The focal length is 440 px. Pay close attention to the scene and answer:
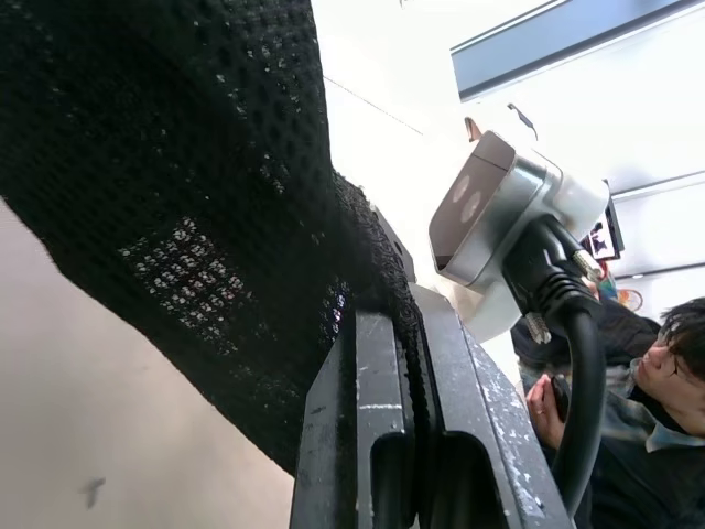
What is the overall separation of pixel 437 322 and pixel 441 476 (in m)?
0.024

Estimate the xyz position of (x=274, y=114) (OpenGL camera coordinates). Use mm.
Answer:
(-13, 25, -72)

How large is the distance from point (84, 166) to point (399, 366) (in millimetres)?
73

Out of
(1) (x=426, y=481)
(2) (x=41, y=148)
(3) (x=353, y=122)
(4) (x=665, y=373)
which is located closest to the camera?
(1) (x=426, y=481)

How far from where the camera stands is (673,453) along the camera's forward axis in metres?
0.867

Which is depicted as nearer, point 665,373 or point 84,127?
point 84,127

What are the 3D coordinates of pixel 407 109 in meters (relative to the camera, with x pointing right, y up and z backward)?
(0.053, 0.149, -0.417)

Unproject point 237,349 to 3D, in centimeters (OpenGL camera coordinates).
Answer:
(-2.9, -2.1, -11.1)

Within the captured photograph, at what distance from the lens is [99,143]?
8.3cm

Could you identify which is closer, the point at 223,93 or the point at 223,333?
the point at 223,93

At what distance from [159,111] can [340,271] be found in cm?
4.4

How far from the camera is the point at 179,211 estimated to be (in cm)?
9.2

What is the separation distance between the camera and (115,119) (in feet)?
0.262

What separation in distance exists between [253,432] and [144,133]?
0.254 ft

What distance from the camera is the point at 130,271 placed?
102 mm

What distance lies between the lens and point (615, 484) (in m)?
0.878

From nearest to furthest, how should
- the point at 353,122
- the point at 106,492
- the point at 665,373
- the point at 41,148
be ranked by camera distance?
the point at 41,148 < the point at 106,492 < the point at 353,122 < the point at 665,373

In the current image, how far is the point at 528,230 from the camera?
0.465 ft

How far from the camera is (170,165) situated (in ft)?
0.276

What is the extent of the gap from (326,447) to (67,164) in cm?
7.6

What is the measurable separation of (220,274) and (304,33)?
5.4cm

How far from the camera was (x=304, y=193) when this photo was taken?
0.080 meters
